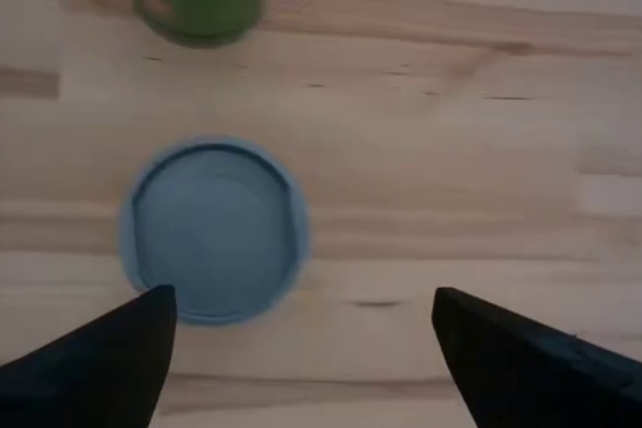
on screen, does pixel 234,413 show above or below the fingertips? below
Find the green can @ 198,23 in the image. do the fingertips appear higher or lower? lower
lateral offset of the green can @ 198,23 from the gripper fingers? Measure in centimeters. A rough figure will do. left 4 cm
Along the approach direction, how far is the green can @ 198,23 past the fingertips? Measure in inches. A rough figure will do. 4 in
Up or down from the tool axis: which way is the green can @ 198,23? up
